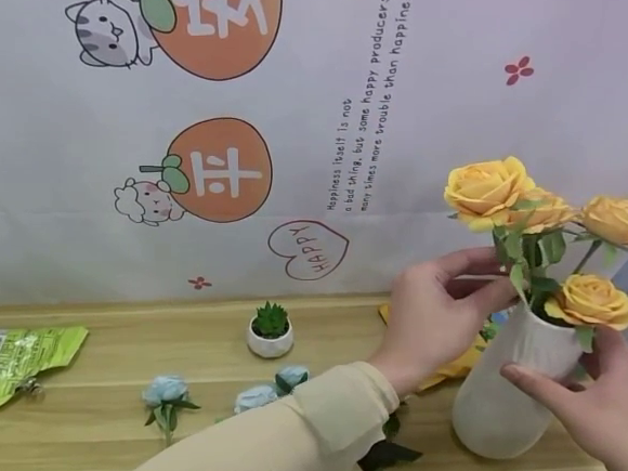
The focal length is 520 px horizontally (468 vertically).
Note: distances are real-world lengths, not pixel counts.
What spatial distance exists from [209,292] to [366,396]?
42.4 cm

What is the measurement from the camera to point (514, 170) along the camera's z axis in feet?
1.219

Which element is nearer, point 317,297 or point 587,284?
point 587,284

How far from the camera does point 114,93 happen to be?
512 millimetres

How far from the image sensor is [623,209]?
0.436 m

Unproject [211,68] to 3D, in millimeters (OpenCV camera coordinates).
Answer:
(-103, -186, 509)

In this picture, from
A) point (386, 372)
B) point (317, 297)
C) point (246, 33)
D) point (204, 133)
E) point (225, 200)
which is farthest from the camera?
point (317, 297)

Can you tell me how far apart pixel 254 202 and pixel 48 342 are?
1.143 ft

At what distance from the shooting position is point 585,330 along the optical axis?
44.1cm

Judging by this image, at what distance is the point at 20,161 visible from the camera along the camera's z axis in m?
0.559

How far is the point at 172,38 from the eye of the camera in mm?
482

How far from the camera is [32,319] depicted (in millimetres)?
710

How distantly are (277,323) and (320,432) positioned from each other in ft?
0.989

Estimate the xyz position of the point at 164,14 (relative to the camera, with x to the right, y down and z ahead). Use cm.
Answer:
(-13.9, -22.8, 46.6)

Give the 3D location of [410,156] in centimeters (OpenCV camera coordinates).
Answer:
(11.0, -10.2, 60.8)

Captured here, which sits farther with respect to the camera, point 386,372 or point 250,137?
point 250,137

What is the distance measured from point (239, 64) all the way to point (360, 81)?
12.5cm

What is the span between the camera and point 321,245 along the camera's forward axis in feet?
2.336

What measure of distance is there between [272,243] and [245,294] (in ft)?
0.422

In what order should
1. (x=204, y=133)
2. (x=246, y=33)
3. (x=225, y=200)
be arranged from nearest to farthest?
(x=246, y=33)
(x=204, y=133)
(x=225, y=200)

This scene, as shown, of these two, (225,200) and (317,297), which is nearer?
(225,200)

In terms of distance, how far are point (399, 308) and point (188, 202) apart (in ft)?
1.045

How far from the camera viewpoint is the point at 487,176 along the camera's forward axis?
14.75 inches
